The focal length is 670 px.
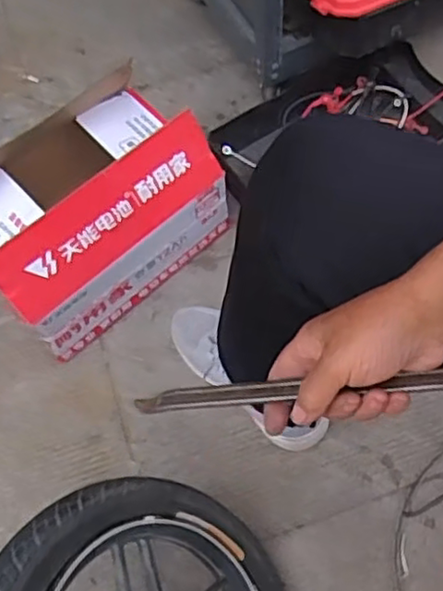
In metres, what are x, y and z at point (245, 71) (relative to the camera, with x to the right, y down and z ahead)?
(0.041, -0.372, 1.124)

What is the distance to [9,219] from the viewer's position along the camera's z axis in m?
0.853

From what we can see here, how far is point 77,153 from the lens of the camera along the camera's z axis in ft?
2.947

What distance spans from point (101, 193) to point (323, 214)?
38.5 cm

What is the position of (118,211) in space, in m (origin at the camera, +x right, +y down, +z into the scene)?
(-0.122, -0.102, 0.826)

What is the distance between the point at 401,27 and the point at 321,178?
54.8cm

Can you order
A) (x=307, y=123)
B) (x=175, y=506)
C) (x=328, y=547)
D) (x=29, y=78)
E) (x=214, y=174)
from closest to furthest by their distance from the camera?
(x=307, y=123)
(x=175, y=506)
(x=328, y=547)
(x=214, y=174)
(x=29, y=78)

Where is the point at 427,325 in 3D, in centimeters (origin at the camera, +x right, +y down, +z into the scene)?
(12.5, 1.8, 39.6)

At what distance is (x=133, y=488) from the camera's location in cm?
69.2

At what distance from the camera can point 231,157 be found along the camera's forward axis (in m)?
1.009

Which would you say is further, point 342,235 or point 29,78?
point 29,78

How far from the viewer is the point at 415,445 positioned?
83.9 cm

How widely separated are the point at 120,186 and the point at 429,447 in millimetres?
507

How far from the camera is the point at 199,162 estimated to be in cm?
86.2

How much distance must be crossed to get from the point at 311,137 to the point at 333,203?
0.168 feet

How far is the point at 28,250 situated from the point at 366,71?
0.610 metres

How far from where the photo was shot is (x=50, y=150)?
88.6 centimetres

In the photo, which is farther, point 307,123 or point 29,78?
point 29,78

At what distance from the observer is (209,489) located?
83.8cm

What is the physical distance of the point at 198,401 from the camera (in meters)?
0.482

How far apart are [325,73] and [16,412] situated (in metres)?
0.681

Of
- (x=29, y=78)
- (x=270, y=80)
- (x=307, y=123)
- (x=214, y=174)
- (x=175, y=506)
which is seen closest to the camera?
(x=307, y=123)

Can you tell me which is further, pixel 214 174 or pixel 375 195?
pixel 214 174
